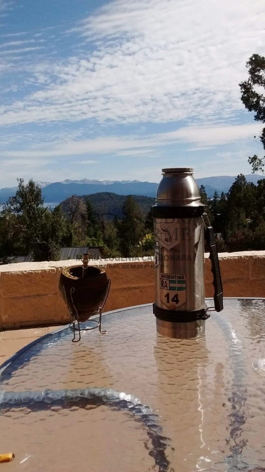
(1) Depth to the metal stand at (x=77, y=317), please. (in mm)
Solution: around 1204 millimeters
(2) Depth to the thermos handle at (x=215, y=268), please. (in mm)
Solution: around 1132 millimeters
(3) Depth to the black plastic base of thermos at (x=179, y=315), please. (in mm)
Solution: around 1105 millimeters
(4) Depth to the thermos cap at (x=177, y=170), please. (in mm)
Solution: around 1077 millimeters
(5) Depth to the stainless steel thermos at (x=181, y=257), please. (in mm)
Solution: around 1089 millimeters
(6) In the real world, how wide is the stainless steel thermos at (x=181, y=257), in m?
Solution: around 0.109 meters
